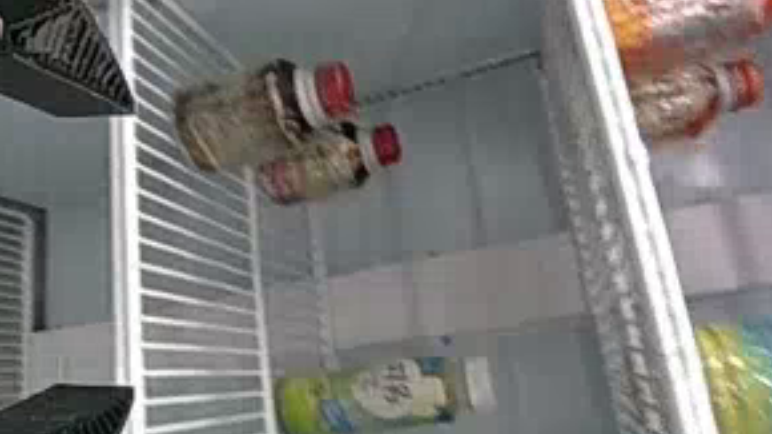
<question>How wide is the labelled bottle at column 246, row 115 from the gripper's point of view (cm)?</question>
<answer>6.1 cm wide.</answer>
<question>Let me know the depth of the labelled bottle at column 246, row 115. (in cm)</question>
<answer>It's roughly 40.3 cm from the lens.</answer>
<question>What size is the labelled bottle at column 246, row 115 along its longest edge (cm)?</question>
<answer>I'd put the labelled bottle at column 246, row 115 at 12.7 cm.</answer>
